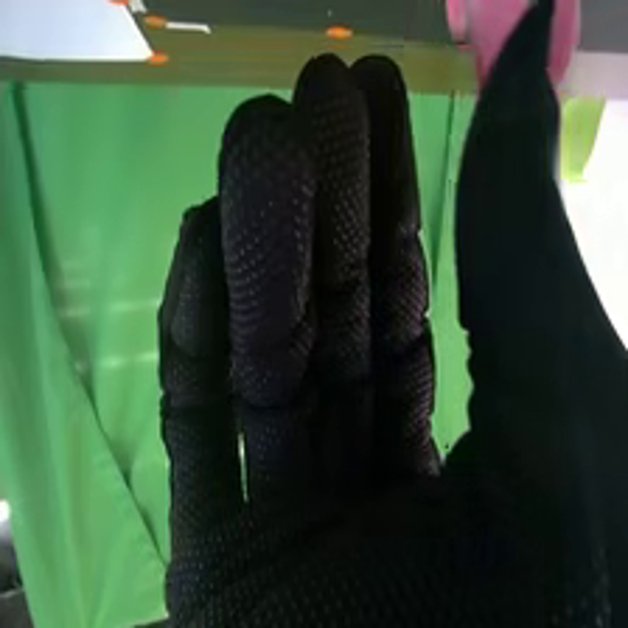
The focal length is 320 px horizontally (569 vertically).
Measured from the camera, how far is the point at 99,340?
1.080m

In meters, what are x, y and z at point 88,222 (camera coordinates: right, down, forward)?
(-0.738, -0.162, 1.013)

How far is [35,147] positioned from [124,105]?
273 millimetres

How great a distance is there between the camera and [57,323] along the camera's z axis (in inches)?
40.55

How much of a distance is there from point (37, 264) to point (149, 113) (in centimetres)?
44.2

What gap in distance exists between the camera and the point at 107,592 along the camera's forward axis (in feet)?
3.993

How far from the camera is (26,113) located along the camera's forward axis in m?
0.946

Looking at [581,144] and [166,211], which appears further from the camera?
[581,144]

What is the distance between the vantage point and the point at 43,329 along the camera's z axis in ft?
3.326

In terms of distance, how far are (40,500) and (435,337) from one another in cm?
148.3

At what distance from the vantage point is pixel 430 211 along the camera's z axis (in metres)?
1.177

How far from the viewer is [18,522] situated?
107.5cm

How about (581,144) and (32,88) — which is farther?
(581,144)

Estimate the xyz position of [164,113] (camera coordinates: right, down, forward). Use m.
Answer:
(-0.489, -0.357, 1.007)

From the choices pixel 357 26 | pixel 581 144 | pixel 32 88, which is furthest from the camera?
pixel 581 144

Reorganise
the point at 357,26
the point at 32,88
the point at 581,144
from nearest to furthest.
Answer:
the point at 357,26
the point at 32,88
the point at 581,144

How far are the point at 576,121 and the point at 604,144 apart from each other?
274 mm

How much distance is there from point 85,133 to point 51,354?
0.424 metres

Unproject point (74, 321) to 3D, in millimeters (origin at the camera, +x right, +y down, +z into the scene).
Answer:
(-810, 17, 1047)

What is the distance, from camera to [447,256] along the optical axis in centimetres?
120.0

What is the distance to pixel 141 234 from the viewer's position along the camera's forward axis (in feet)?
3.470

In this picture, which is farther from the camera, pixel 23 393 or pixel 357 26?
pixel 23 393

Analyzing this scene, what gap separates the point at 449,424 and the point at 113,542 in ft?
4.560
